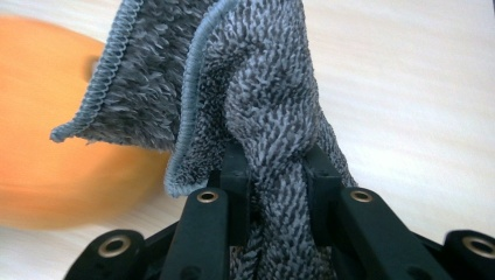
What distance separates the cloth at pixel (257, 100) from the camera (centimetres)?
It's about 7.7cm away.
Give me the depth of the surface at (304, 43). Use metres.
The depth is 0.079m.
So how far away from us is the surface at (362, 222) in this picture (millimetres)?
Somewhere near 59mm.
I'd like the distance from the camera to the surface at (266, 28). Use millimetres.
Close to 74mm.
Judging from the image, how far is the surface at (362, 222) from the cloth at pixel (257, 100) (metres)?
Roughly 0.043m in a straight line.
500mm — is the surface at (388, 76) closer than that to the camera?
yes
